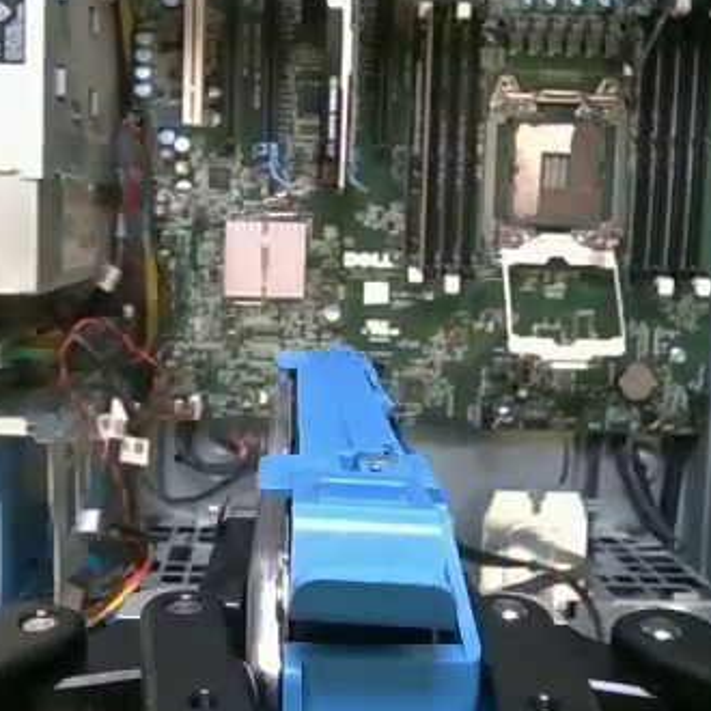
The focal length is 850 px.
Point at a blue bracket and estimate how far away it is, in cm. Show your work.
Position in the image: (382, 692)
Opposite edges: (292, 568), (457, 555)
Apparent span = sqrt((457 - 292)**2 + (568 - 555)**2) = 166 px
Physical span ~ 1.9 cm
Distance = focal length * physical span / apparent span = 850 * 1.9 / 166 = 9.7 cm
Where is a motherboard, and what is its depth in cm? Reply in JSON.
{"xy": [429, 115], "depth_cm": 45.3}
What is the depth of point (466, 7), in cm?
43.1
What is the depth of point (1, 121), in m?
0.32
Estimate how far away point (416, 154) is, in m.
0.45
